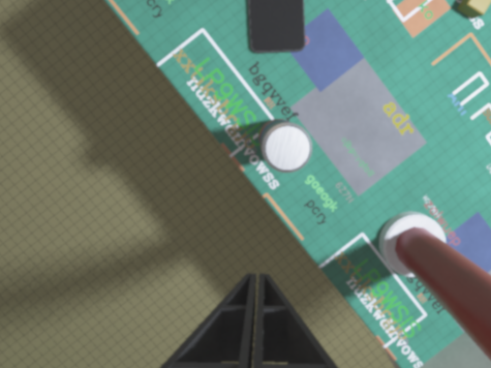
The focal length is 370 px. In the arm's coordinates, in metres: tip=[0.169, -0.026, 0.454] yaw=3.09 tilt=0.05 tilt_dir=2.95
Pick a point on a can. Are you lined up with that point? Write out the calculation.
Can: pixel (285, 145)
Going straight down, the gripper lands at: (251, 147)
Error right in the picture ~ 0.035 m
Error up in the picture ~ 0.017 m
Picture right, in the arm's axes = (cos(yaw), sin(yaw)) = (cos(3.09), sin(3.09)) = (-0.999, 0.052)
Picture up, in the arm's axes = (-sin(yaw), cos(yaw)) = (-0.052, -0.999)
Move = error right * picture right + error up * picture up = 0.035 * (-0.999, 0.052) + 0.017 * (-0.052, -0.999) = (-0.036, -0.015) m
Goal = tip + move = (0.169, -0.026) + (-0.036, -0.015) = (0.133, -0.041) m
Length of the move = sqrt((-0.036)**2 + (-0.015)**2) = 0.039 m
Lined up (within 0.02 m)? 0.039 >= 0.02, so no
